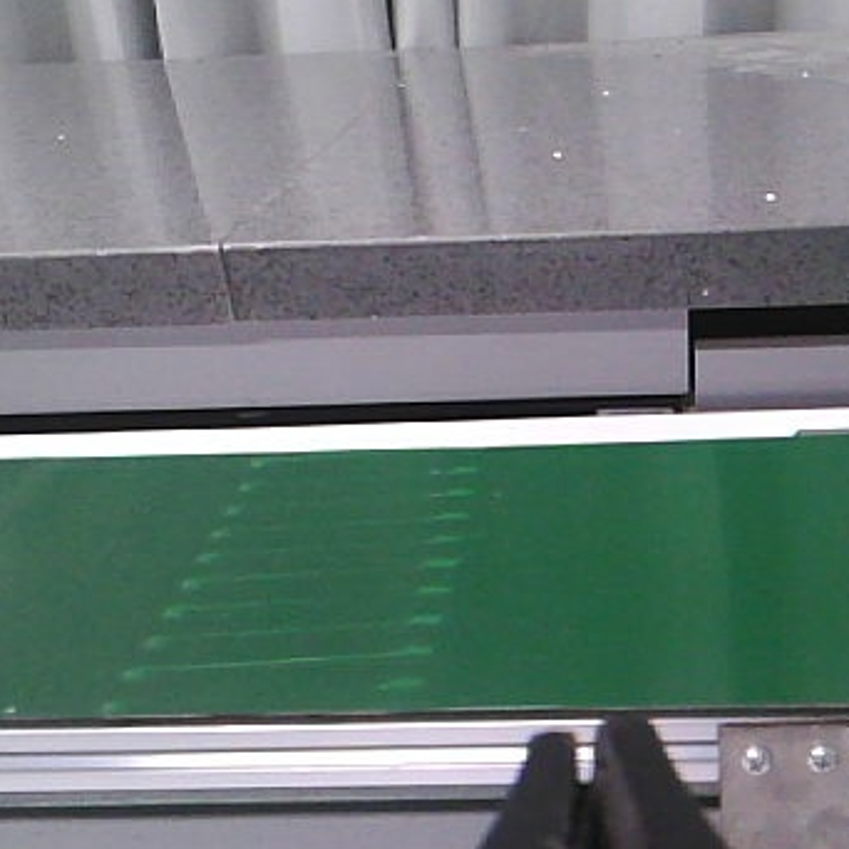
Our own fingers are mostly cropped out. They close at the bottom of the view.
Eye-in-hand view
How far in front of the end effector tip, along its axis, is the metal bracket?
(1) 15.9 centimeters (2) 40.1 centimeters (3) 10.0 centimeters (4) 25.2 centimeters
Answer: (1)
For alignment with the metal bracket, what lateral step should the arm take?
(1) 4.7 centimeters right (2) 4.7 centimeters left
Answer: (1)
